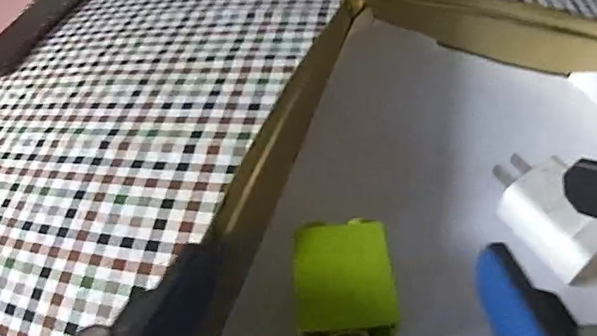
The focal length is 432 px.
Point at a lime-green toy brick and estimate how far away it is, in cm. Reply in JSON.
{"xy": [346, 296], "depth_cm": 12.4}
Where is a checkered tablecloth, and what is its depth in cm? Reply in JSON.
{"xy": [87, 163], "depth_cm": 21.2}
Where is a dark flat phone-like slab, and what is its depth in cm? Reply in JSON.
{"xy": [34, 25], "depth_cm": 32.5}
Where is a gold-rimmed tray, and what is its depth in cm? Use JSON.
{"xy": [284, 142], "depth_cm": 17.6}
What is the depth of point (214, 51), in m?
0.286
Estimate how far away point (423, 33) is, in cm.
25.9
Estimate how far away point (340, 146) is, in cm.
20.3
